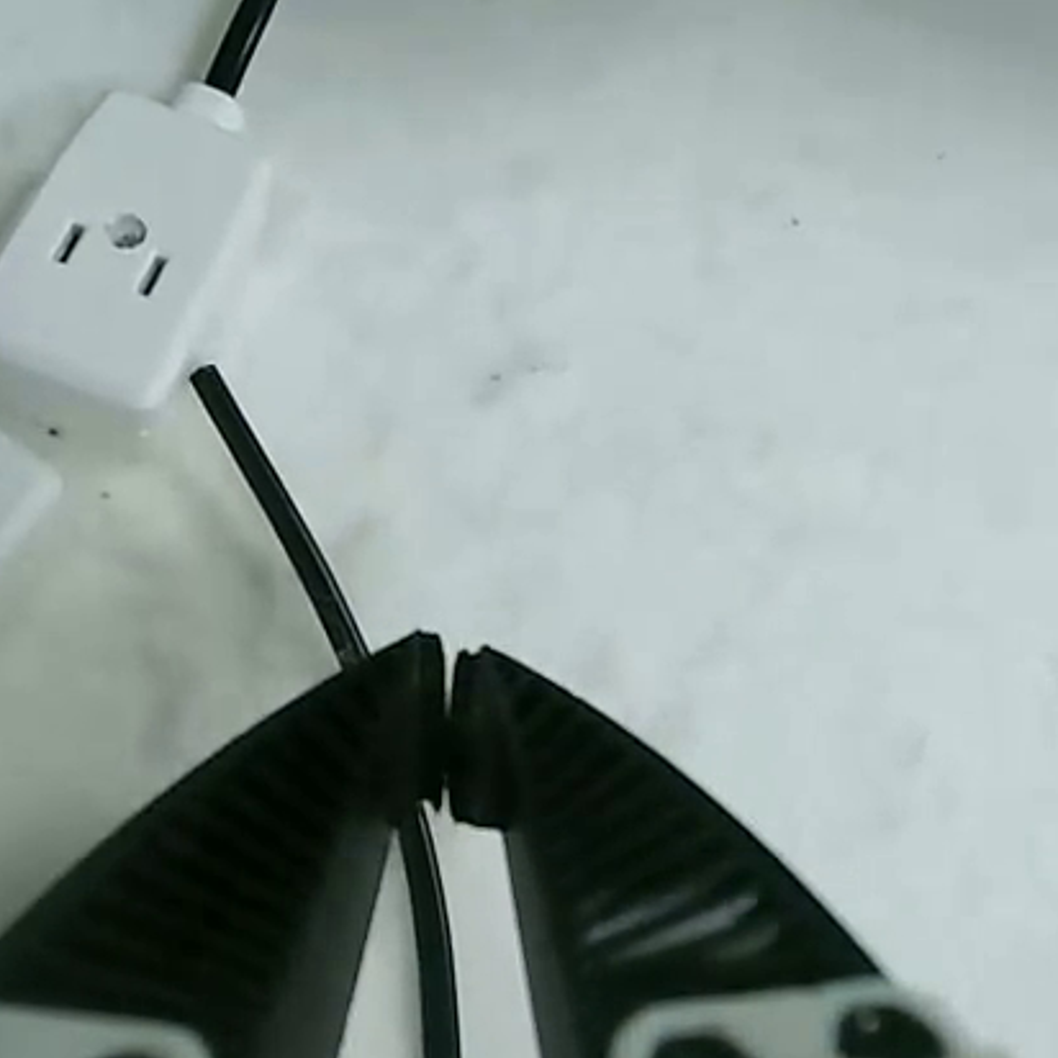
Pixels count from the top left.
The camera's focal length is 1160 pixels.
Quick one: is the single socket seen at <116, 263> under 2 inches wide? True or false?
True

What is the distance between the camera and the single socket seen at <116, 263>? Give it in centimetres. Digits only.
17.0

